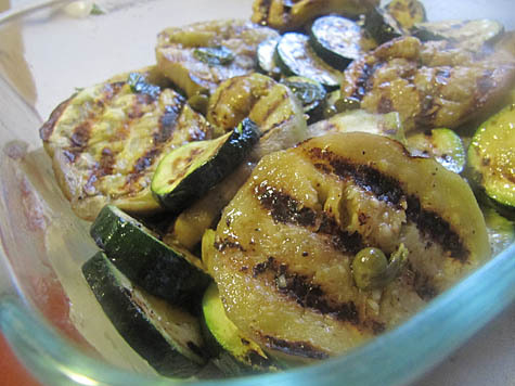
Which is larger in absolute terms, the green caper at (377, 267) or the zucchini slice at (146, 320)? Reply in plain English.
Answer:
In actual size, the bigger of the zucchini slice at (146, 320) and the green caper at (377, 267) is the zucchini slice.
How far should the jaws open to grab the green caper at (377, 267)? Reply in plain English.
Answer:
Width-wise, the green caper at (377, 267) comes in at 0.4 inches.
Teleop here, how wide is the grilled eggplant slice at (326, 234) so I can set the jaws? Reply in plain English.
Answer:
The width of the grilled eggplant slice at (326, 234) is 2.8 inches.
